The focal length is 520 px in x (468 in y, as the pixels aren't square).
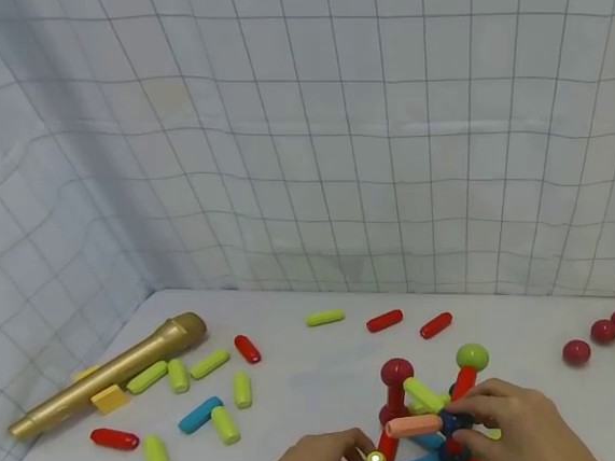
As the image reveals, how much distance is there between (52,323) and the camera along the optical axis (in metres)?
0.68

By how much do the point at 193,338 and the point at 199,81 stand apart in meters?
0.35

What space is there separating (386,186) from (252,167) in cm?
16.0

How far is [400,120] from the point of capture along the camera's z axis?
570mm

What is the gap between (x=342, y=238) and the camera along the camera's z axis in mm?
697

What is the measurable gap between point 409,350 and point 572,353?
0.21m

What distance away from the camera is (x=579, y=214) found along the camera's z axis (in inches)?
23.04

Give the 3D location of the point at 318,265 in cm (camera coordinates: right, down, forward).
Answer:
(1.6, 5.4, 74.6)

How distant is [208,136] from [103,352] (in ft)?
1.18

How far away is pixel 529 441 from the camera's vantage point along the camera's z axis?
34.7 cm

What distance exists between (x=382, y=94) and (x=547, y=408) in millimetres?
383

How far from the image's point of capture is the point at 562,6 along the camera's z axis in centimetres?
46.5

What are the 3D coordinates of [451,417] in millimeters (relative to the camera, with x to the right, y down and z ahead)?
(127, 189, 443)

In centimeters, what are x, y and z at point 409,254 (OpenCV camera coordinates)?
(13.7, 3.4, 69.7)

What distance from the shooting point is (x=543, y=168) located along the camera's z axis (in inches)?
22.20

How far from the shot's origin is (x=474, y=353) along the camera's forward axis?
49.7cm

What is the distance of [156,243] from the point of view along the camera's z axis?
79.7 cm

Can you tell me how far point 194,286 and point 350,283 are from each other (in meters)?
0.24
